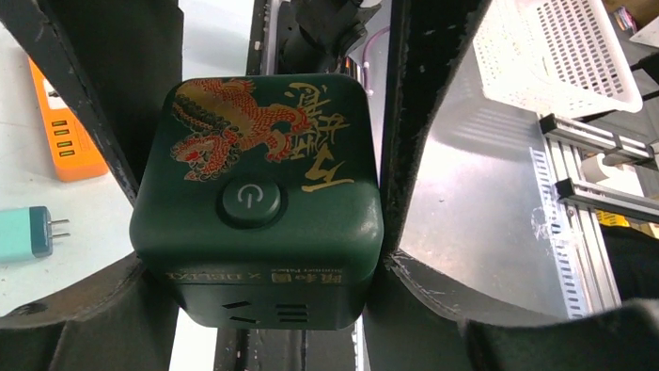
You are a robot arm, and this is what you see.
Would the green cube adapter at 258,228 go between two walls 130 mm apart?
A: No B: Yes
B
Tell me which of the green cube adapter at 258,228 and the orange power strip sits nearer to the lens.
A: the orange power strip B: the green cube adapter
B
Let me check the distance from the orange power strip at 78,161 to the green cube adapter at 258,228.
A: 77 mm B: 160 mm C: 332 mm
C
